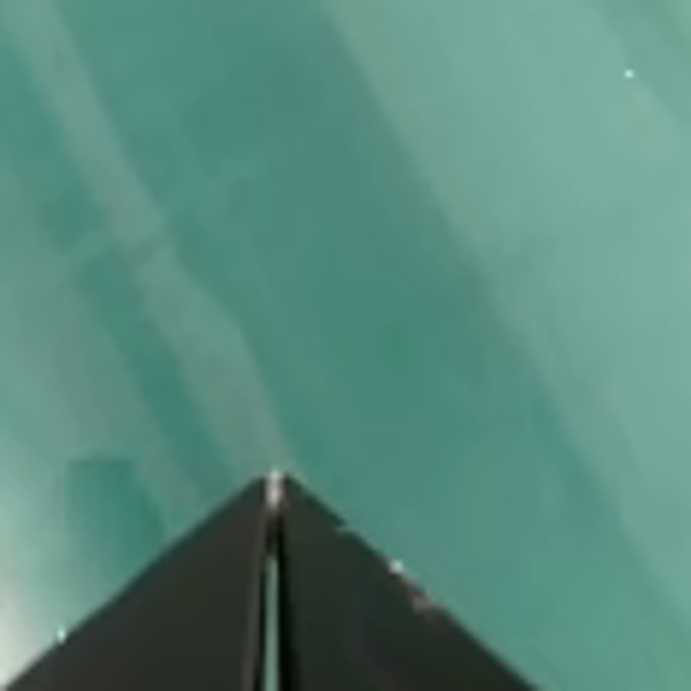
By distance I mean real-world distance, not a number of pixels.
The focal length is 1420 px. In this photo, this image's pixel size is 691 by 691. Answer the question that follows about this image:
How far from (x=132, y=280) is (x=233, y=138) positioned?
0.06m

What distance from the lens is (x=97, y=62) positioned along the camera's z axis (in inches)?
18.00

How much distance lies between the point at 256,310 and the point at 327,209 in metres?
0.04

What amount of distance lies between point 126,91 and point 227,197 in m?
0.05

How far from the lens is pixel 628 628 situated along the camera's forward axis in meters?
0.45

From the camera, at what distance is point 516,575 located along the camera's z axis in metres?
0.45

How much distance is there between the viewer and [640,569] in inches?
17.78

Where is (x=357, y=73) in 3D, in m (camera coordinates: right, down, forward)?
(0.004, -0.089, 0.465)

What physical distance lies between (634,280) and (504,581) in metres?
0.11

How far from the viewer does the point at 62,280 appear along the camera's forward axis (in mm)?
442

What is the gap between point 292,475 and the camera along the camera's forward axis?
44.0 cm

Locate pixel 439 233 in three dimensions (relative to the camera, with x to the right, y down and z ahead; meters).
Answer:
(0.030, -0.036, 0.460)

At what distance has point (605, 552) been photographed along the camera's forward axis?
0.45m

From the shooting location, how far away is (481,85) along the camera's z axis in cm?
47.0

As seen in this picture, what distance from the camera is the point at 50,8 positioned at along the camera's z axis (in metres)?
0.46

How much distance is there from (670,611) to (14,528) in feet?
0.67

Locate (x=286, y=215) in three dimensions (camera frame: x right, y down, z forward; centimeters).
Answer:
(-1.9, -4.2, 45.4)

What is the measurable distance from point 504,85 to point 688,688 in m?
0.20
